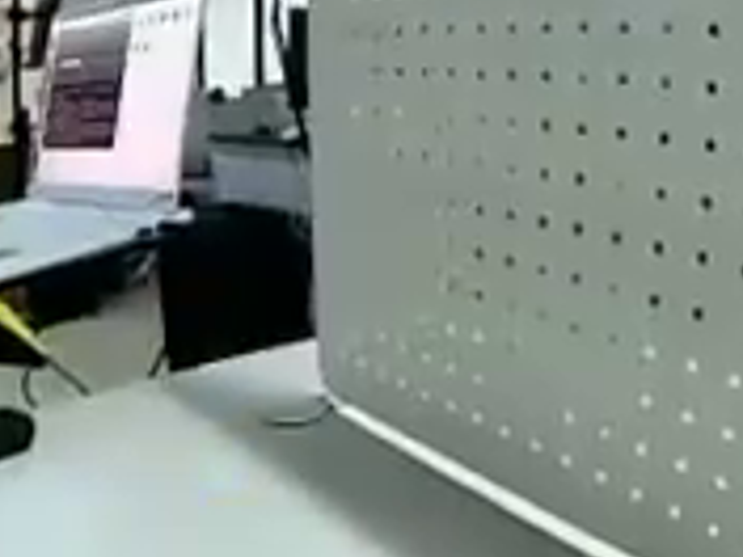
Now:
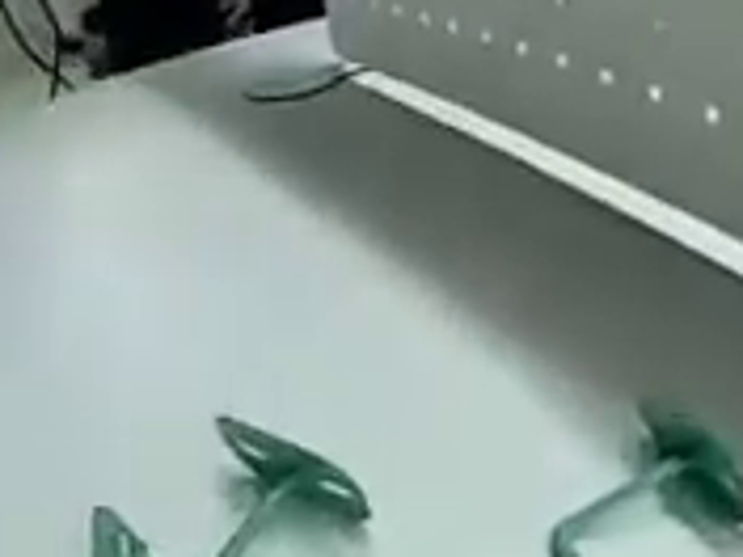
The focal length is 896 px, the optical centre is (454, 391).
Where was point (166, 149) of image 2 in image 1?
[214, 460]
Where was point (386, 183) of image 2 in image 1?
[385, 505]
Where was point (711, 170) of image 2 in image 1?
[600, 507]
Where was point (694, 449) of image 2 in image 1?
out of view
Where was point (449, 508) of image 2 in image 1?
out of view
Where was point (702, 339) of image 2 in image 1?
out of view
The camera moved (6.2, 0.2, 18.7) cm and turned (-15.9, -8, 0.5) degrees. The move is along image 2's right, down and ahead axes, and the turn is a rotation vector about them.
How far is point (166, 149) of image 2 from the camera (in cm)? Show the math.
Match in image 1: (214, 460)
Lens distortion: too large to triangulate
Depth by eye ≈ 42.0 cm
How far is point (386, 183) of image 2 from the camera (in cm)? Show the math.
Match in image 1: (385, 505)
Lens distortion: small
Without the rotation = (385, 505) rotated by (15.9, 8, -0.5) degrees = (511, 254)
Disparity in x = 511 - 386 = 125 px
Pixels from centre = 511 - 454 = 57 px
Depth = (focal length * move right - pixels from centre * move ahead) / disparity = (896 * 6.2 - 57 * 18.7) / 125 = (5555.2 - 1065.9) / 125 = 4489.3 / 125 = 35.9 cm
